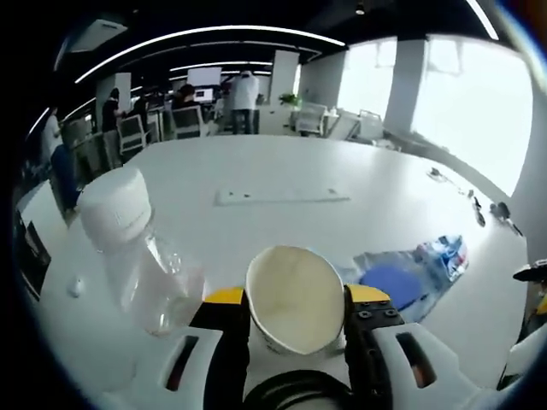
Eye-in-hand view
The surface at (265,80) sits 450.4 cm from the camera.
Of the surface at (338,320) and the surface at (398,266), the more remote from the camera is the surface at (398,266).
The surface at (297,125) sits 290.0 cm from the camera.
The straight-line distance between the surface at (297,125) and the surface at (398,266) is 308.9 cm.
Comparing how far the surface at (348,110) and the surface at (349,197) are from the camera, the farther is the surface at (348,110).
